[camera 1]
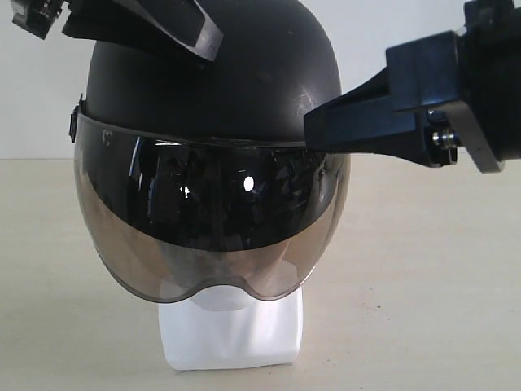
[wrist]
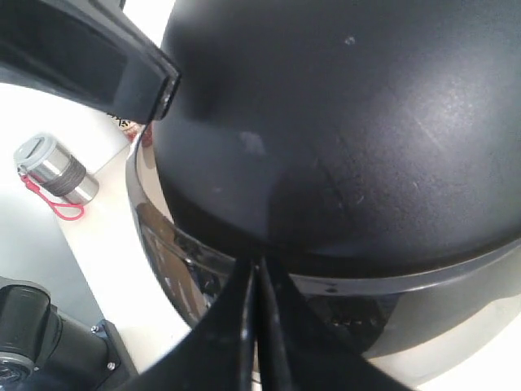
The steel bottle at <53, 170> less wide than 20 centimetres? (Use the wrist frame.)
Yep.
